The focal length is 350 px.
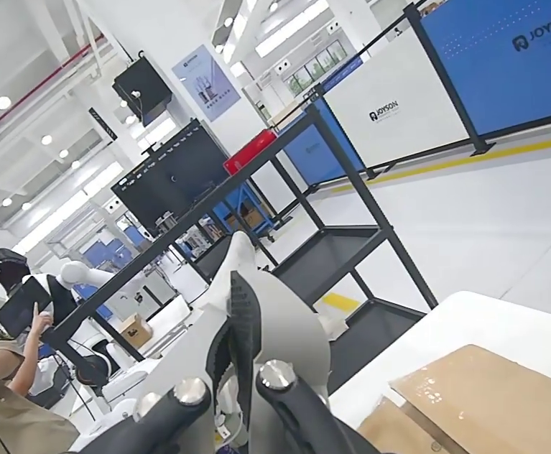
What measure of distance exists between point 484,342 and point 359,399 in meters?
0.252

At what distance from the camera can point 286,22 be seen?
17.730ft

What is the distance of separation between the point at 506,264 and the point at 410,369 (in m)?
1.161

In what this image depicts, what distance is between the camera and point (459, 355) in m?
0.403

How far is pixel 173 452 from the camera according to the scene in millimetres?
69

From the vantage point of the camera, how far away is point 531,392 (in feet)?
1.046

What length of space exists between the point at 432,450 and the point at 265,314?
329mm

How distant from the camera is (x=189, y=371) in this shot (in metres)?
0.086

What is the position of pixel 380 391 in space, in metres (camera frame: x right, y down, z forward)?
(0.204, 0.320, 0.652)

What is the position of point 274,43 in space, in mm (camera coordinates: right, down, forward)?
(-31, -2664, 5405)

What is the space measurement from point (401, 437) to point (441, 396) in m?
0.061

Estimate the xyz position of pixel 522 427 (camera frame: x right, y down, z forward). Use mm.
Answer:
(218, 175, 290)

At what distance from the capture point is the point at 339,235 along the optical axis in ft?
3.473

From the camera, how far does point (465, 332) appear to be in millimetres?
649

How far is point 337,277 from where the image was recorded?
2.839ft

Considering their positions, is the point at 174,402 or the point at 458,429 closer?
the point at 174,402

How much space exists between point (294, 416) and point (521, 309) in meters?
0.702

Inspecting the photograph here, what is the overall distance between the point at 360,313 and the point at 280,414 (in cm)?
129.4

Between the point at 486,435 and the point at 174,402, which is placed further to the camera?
the point at 486,435

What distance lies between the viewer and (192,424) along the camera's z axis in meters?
0.071
